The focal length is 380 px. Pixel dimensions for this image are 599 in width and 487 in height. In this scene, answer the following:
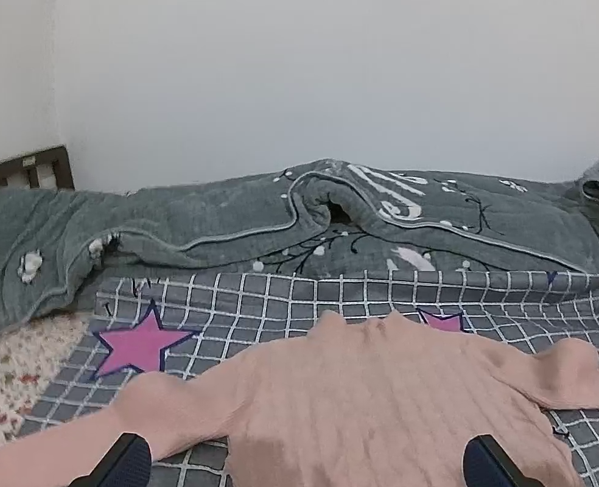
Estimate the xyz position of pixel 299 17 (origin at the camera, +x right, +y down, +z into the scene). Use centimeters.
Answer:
(-0.3, -62.5, 89.2)

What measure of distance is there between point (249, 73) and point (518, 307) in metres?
0.867

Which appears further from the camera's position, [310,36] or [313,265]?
[310,36]

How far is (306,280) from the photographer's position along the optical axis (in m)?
0.635

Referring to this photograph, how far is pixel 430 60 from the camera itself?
88.4 cm

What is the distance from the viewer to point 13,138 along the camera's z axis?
0.865 metres

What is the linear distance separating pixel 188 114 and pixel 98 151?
1.113 feet

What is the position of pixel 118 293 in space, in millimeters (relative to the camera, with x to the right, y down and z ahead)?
(-311, 73, 588)

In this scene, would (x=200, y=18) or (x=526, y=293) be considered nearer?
(x=526, y=293)

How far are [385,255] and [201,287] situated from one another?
31.8 centimetres

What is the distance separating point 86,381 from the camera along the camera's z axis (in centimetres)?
44.0

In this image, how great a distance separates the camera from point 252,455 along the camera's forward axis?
31.8 cm

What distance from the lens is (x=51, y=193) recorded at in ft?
2.538

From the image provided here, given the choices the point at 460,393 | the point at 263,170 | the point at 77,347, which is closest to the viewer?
the point at 460,393

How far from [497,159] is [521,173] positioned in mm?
85

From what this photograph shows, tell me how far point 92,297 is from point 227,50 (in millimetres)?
737

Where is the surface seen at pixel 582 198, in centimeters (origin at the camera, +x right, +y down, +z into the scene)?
(62.3, -14.3, 66.7)

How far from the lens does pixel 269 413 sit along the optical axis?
0.376m

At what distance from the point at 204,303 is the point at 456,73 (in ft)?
2.805

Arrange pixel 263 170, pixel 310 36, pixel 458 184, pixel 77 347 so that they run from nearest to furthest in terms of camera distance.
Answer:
pixel 77 347, pixel 458 184, pixel 310 36, pixel 263 170

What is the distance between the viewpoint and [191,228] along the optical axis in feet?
2.267

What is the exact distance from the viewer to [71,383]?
1.417 ft

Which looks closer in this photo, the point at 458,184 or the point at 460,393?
the point at 460,393
